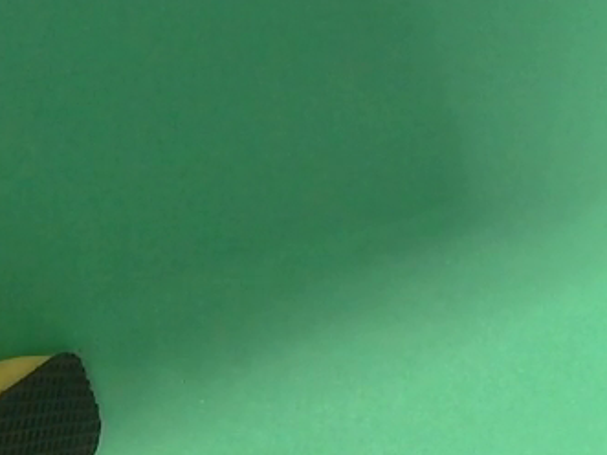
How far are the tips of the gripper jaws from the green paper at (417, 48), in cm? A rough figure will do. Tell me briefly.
The green paper at (417, 48) is located 5 centimeters from the end effector's fingertips.
